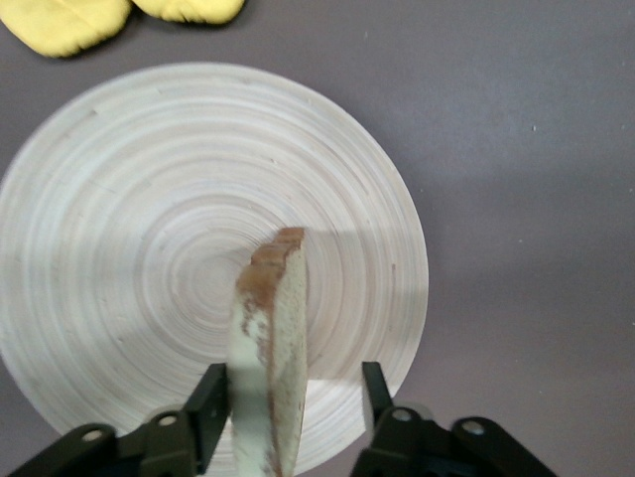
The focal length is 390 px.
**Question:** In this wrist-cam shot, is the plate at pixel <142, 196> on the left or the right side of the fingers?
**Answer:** left

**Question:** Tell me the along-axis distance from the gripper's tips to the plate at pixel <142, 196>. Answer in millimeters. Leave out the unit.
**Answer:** 118

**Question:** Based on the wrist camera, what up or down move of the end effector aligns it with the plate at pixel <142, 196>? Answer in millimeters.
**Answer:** up: 78

